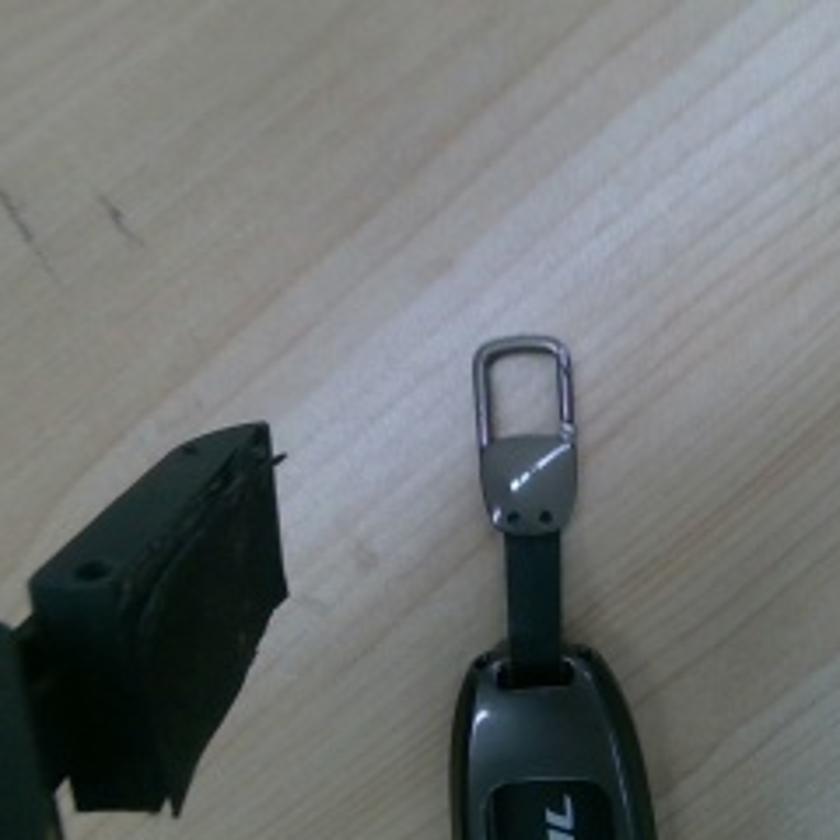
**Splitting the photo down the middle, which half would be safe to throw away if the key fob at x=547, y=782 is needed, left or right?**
left

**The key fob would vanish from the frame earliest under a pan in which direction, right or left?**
left

